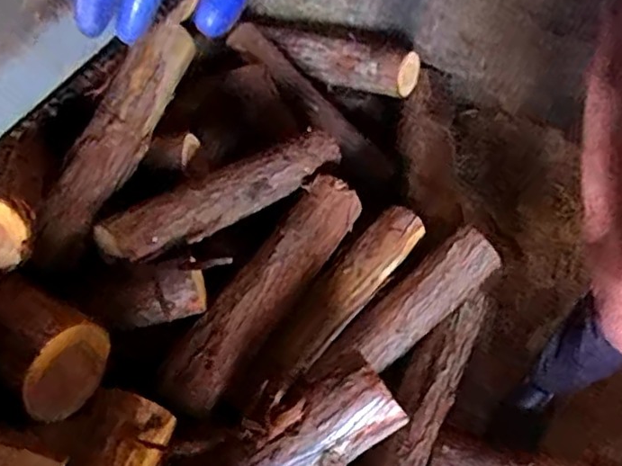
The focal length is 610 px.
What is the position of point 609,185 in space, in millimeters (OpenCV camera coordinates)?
(352, -51, 724)

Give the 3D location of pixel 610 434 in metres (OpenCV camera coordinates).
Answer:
(0.564, 0.383, 1.095)

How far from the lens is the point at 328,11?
1.63 m

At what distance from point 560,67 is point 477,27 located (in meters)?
0.20

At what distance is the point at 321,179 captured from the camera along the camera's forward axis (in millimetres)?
1151

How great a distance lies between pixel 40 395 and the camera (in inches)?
28.81

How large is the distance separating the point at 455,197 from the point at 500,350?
377mm

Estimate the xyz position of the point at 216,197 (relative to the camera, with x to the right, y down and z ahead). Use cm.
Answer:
(-15.8, -5.3, 104.6)

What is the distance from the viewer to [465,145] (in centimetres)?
149.2

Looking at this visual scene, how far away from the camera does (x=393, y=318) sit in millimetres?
1082

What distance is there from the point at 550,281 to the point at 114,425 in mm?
999

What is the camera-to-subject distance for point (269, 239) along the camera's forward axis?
42.70 inches

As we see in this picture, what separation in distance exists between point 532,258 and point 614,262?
0.63 meters

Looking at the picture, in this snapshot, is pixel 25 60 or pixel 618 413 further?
pixel 618 413

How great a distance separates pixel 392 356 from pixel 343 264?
0.622 feet

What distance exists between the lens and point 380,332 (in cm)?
107.5

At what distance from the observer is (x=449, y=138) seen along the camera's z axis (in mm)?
1500

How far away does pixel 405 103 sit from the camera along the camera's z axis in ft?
4.95

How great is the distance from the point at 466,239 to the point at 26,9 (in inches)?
34.19
